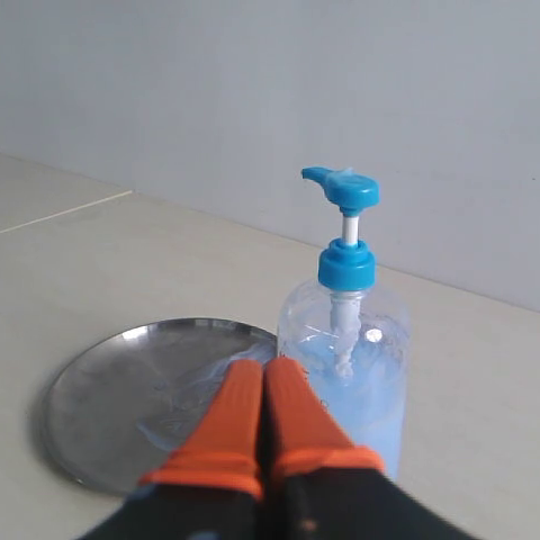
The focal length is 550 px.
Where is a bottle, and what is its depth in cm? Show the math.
Pixel: (343, 325)
Endpoints: (279, 319), (407, 325)
Span in the image = sqrt((407 - 279)^2 + (325 - 319)^2) = 128 px
True span ≈ 8.5 cm
Depth = focal length * true span / span in the image = 550 * 8.5 / 128 = 36.5 cm
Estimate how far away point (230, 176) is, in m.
0.934
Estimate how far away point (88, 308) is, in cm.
71.2
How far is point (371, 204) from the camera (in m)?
0.325
